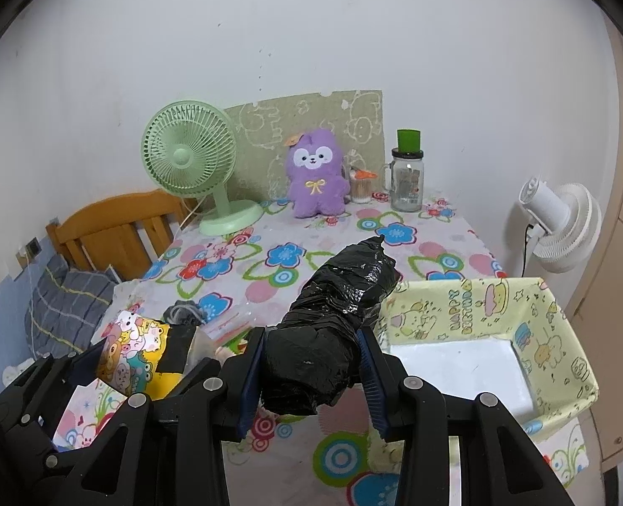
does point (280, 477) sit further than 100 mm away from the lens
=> Yes.
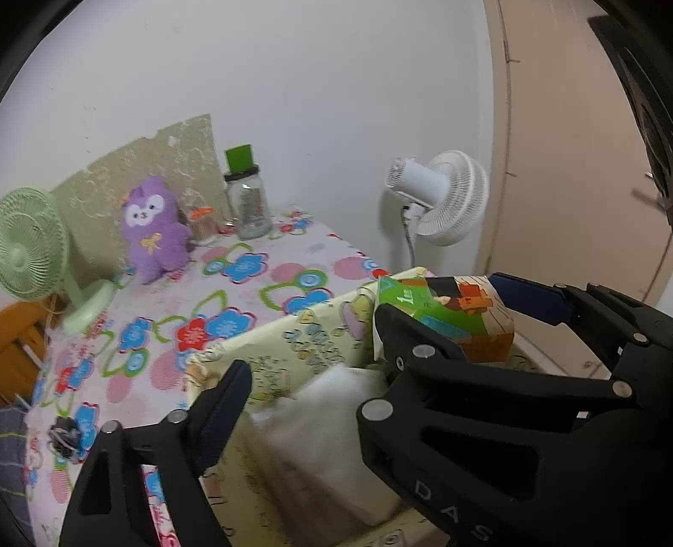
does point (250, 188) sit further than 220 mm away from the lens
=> Yes.
